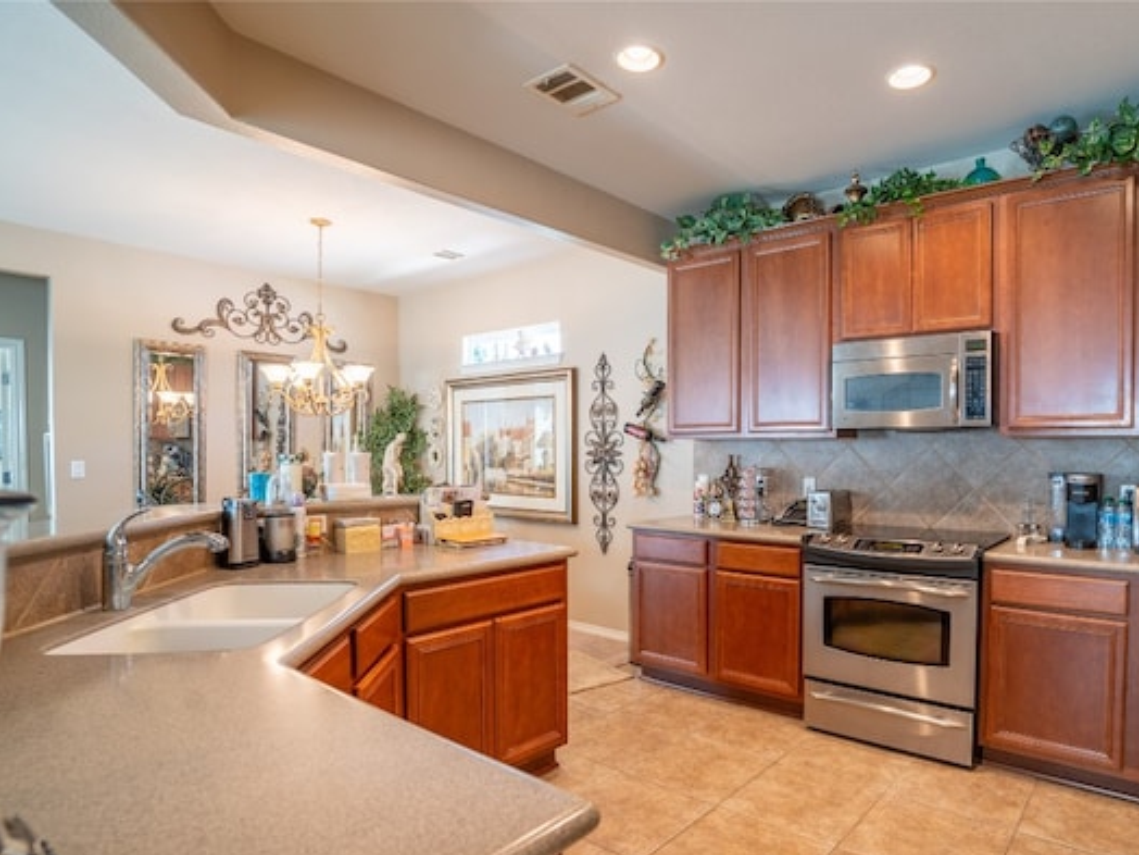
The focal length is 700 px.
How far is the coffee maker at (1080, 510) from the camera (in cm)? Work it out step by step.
Edge pixels: (1084, 472), (1081, 549)
Actual size ≈ 32.3 cm
Size in pixels = √((1084 − 1081)² + (549 − 472)²) = 77 px
Depth = focal length × actual size ÷ size in pixels = 700 × 32.3 ÷ 77 = 293.6 cm
